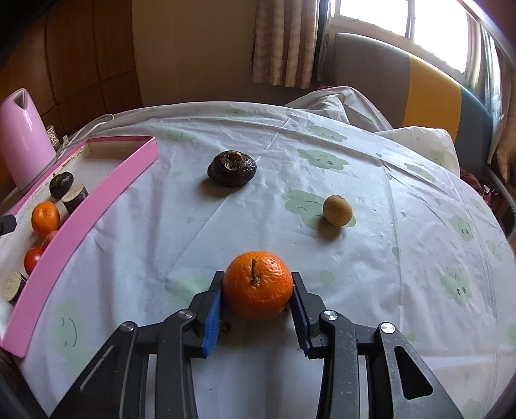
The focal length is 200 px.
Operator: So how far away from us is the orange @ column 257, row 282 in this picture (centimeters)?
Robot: The camera is 9.2 centimeters from the orange @ column 257, row 282.
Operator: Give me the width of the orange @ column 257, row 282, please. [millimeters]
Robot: It measures about 36 millimeters.
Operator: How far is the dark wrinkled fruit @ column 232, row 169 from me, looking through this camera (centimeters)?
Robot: Close to 18.2 centimeters.
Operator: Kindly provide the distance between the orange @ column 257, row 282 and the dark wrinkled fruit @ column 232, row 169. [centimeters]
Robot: ~12.3 centimeters
